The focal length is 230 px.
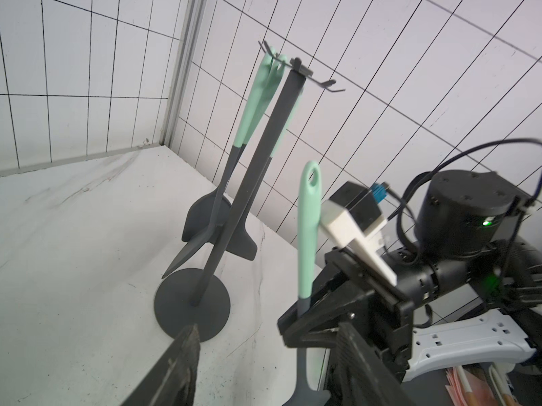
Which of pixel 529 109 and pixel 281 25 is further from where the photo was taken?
pixel 281 25

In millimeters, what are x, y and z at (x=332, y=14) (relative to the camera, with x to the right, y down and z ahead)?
(134, -385, 501)

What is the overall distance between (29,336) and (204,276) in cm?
22.7

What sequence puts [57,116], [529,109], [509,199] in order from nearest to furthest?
1. [509,199]
2. [529,109]
3. [57,116]

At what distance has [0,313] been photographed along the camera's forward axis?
0.286 metres

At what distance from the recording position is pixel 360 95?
53.1cm

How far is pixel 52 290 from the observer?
1.079ft

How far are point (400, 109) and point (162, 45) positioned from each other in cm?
62.3

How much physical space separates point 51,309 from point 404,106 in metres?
0.718

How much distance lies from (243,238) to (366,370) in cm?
31.3

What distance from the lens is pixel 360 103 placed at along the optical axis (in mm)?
537

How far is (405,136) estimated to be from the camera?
0.524m

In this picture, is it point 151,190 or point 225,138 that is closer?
point 151,190

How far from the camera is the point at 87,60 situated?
47.7 cm

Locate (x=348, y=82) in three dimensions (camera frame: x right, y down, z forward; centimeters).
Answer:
(17.9, -26.0, 53.2)

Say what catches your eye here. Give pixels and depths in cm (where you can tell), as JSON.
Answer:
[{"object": "rack", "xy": [245, 183], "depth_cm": 28.8}, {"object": "spatula", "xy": [308, 224]}]

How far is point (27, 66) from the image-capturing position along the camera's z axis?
1.317ft

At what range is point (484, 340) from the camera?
0.340 meters
